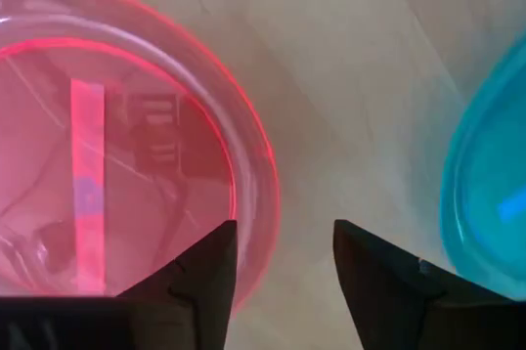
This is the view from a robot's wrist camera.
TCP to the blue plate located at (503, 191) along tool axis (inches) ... 0.7
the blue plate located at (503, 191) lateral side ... right
